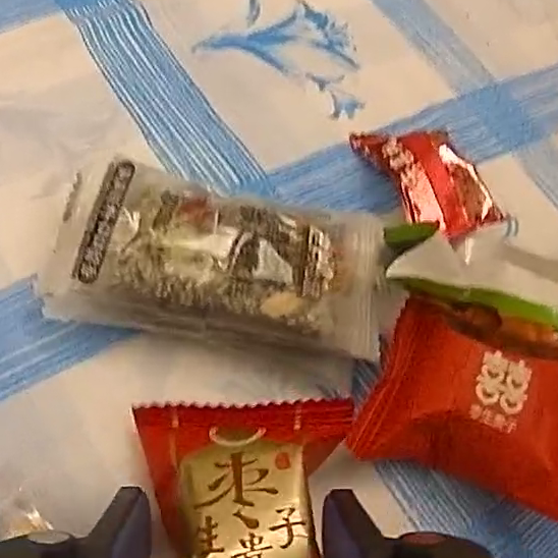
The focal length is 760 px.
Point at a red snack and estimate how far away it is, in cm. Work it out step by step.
Position in the image: (504, 422)
Opposite edges: (468, 481), (511, 353)
Span in the image = sqrt((511 - 468)^2 + (481 - 353)^2) = 135 px
True span ≈ 3.4 cm
Depth = focal length * true span / span in the image = 760 * 3.4 / 135 = 19.1 cm
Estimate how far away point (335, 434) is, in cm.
17.0
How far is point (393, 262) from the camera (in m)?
0.198
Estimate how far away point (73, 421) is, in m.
0.182
